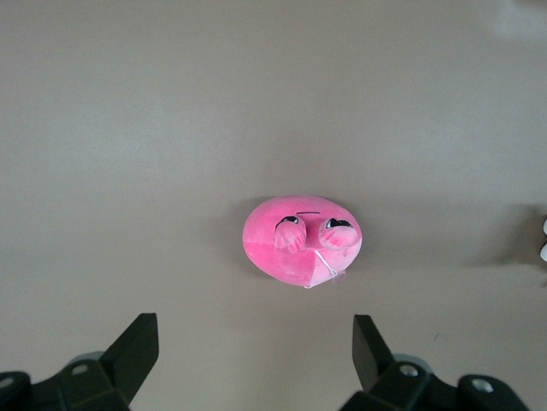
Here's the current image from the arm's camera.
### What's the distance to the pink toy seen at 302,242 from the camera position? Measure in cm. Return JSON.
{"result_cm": 44.9}

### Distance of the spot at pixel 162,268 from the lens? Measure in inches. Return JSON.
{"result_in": 24.0}

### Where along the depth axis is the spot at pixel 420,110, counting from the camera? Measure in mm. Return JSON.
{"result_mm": 598}

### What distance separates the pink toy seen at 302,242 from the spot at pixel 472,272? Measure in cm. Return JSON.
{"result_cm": 40.5}

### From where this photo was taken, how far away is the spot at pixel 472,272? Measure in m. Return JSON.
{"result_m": 0.641}

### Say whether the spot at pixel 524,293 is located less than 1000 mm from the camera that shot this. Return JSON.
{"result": true}

